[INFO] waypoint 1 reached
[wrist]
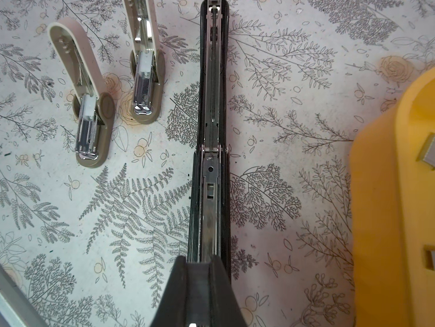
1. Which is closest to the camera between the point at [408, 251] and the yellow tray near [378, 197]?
point at [408, 251]
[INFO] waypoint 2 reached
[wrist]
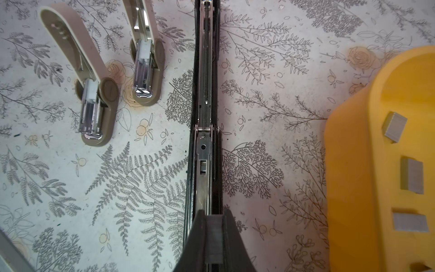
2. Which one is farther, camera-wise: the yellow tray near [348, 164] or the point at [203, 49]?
point at [203, 49]
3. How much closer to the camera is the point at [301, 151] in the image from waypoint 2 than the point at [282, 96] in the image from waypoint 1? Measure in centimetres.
4.3
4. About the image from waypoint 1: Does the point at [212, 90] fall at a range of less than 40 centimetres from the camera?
yes
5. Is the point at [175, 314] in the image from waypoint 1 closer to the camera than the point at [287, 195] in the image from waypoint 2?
yes
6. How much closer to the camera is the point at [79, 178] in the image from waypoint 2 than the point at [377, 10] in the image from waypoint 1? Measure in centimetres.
5.8
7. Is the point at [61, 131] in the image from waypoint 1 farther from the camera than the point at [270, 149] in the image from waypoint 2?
yes
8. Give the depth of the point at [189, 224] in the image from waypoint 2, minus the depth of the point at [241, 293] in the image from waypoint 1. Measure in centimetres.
-3.6
